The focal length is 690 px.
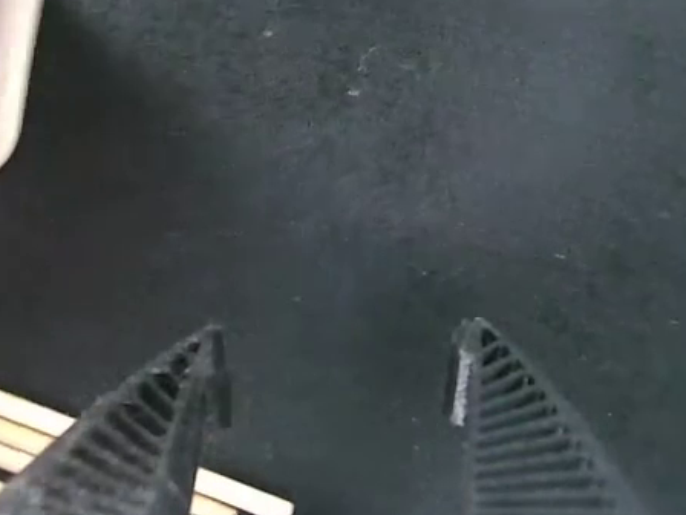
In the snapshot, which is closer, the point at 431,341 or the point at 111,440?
the point at 111,440

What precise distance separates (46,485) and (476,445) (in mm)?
60

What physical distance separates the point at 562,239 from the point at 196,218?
9.6cm

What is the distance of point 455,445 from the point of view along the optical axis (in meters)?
0.18

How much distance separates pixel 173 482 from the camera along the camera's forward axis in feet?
0.32

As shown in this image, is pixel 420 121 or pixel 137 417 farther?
pixel 420 121

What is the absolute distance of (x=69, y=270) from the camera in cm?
17.6

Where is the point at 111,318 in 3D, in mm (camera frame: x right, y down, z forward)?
(-60, 16, 176)

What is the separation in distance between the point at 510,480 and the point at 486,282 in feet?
0.31

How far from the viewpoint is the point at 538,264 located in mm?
186

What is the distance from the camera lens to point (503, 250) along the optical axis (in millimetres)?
186

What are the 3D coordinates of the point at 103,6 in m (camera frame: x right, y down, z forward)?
(-0.064, -0.067, 0.182)

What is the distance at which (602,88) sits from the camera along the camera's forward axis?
191 millimetres

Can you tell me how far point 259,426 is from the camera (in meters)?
0.18

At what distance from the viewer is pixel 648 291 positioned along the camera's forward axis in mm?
188

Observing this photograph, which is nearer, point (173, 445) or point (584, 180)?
point (173, 445)

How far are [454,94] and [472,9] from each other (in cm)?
2.3

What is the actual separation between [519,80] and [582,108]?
1.8cm

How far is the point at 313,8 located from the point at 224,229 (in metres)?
0.06

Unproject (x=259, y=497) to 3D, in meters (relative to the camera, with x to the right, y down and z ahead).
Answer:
(-0.021, 0.060, 0.174)

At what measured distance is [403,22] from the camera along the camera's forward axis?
0.19 metres
